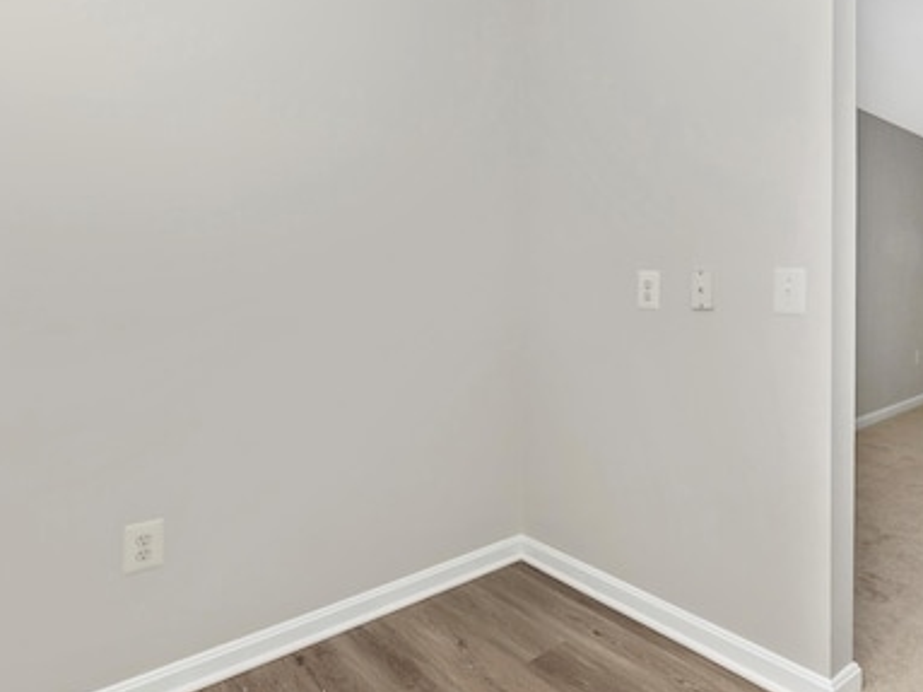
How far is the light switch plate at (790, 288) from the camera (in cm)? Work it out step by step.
Endpoints: (790, 267), (790, 314)
True size ≈ 12.4 cm
Size in the image = 314 − 267 = 47 px
Focal length ≈ 640 px
Depth = focal length × true size / size in the image = 640 × 12.4 / 47 = 168.9 cm
